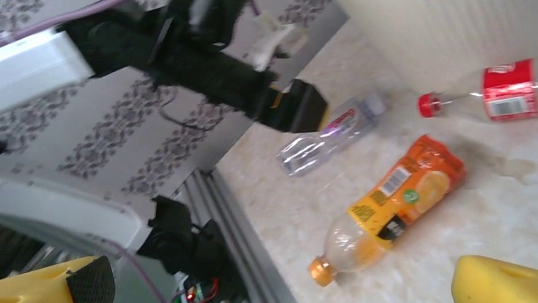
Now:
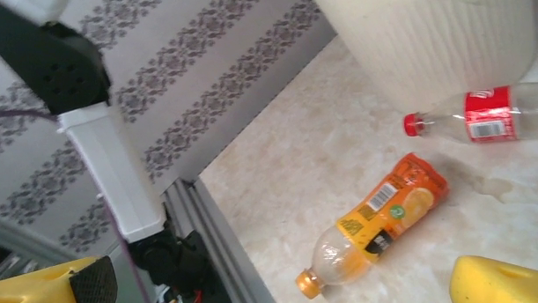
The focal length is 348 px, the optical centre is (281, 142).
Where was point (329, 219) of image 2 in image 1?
[343, 205]
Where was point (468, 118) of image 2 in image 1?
[487, 95]
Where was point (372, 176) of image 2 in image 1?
[387, 160]
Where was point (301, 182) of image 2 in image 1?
[315, 169]
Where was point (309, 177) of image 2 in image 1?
[323, 163]
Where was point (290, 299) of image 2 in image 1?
[304, 287]
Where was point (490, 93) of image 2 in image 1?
[511, 68]
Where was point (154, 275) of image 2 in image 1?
[168, 266]
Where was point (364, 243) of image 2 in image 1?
[377, 229]
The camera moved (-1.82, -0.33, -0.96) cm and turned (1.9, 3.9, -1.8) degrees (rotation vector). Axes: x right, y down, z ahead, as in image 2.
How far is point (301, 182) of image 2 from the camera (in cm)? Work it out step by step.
Same point in image 1: (315, 169)
Lens distortion: small
Without the rotation = (315, 169) rotated by (-1.9, -3.9, 1.8) degrees = (290, 181)
Parallax in x = 290 - 301 = -11 px
Pixels from centre = 290 - 281 = 9 px
Depth = (focal length * move right - pixels from centre * move ahead) / parallax = (348 * (-1.82) - 9 * (-0.96)) / (-11) = (-633.36 - (-8.64)) / (-11) = -624.72 / (-11) = 56.8 cm
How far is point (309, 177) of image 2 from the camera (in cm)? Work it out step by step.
Same point in image 1: (323, 163)
Lens distortion: small
Without the rotation = (323, 163) rotated by (-1.9, -3.9, 1.8) degrees = (298, 175)
Parallax in x = 298 - 309 = -11 px
Pixels from centre = 298 - 281 = 17 px
Depth = (focal length * move right - pixels from centre * move ahead) / parallax = (348 * (-1.82) - 17 * (-0.96)) / (-11) = (-633.36 - (-16.32)) / (-11) = -617.04 / (-11) = 56.1 cm
